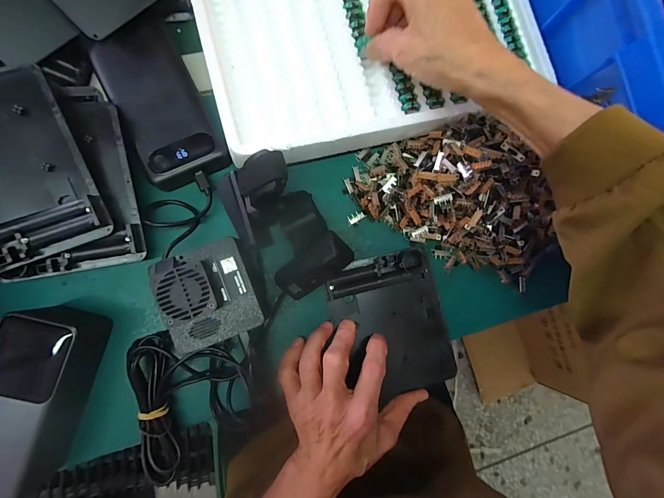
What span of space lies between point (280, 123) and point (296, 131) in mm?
15

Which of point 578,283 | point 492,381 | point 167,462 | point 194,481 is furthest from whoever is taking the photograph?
point 492,381

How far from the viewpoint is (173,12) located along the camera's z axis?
0.278 m

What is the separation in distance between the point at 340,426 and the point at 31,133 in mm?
326

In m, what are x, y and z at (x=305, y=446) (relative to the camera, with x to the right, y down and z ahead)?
(-0.023, 0.176, 0.278)

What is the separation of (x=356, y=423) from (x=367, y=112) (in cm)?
27.2

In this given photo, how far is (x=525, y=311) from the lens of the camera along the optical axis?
1.051 ft

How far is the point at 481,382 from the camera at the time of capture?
1.066 metres

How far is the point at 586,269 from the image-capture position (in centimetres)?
21.1

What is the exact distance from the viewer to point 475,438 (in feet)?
3.520

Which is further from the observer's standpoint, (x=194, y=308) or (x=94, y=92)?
(x=94, y=92)

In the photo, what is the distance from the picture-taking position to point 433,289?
1.021 ft

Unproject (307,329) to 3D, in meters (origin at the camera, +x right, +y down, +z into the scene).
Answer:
(-0.023, 0.076, 0.294)

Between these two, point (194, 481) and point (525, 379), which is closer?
point (194, 481)

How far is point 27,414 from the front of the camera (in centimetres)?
22.2

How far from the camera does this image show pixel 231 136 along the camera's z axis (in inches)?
10.22

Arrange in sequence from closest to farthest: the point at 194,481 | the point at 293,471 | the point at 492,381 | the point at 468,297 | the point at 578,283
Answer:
the point at 578,283 < the point at 293,471 < the point at 468,297 < the point at 194,481 < the point at 492,381

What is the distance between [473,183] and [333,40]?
18.8cm

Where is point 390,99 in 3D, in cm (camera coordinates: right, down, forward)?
(5.5, -14.0, 29.3)

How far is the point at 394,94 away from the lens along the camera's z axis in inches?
11.56

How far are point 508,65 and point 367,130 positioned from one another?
112 millimetres

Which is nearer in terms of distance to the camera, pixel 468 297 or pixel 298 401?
pixel 298 401

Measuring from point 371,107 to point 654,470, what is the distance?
1.030ft
